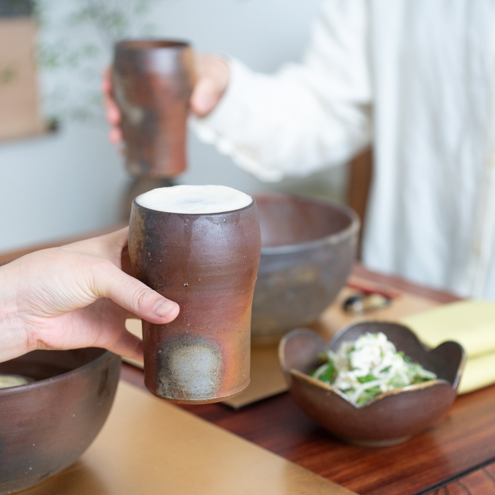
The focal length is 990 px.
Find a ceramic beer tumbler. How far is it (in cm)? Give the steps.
Location: (198, 289)
Endpoints: (194, 187), (201, 402)
Apparent size = √((201 - 194)² + (402 - 187)²) = 215 px
True size ≈ 13.6 cm
Distance = focal length × true size / apparent size = 990 × 13.6 / 215 = 62.6 cm
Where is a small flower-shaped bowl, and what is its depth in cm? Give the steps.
Location: (384, 407)
Endpoints: (286, 377), (457, 393)
Apparent size = √((457 - 286)² + (393 - 377)²) = 172 px
True size ≈ 13.1 cm
Distance = focal length × true size / apparent size = 990 × 13.1 / 172 = 75.4 cm
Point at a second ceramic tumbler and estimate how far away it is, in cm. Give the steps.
Location: (153, 103)
Endpoints: (151, 40), (156, 176)
Apparent size = √((156 - 151)² + (176 - 40)²) = 136 px
True size ≈ 14.2 cm
Distance = focal length × true size / apparent size = 990 × 14.2 / 136 = 103.4 cm
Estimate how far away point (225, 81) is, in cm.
131.3
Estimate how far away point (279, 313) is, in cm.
91.1
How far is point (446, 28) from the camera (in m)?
1.383
